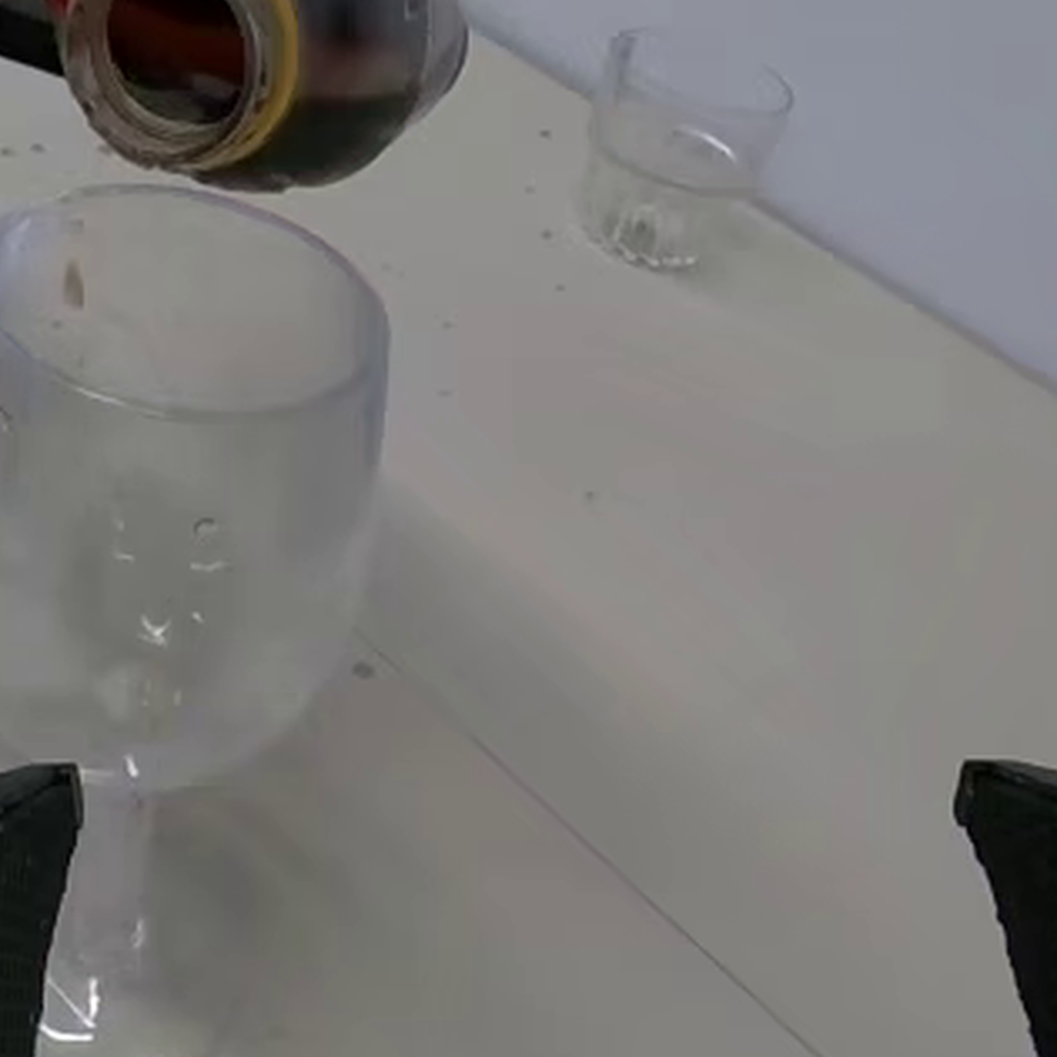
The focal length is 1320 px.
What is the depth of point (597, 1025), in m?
0.33
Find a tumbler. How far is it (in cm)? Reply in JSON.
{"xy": [684, 145], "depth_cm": 57.2}
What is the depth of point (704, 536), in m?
0.47
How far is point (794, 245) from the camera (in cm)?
63.6
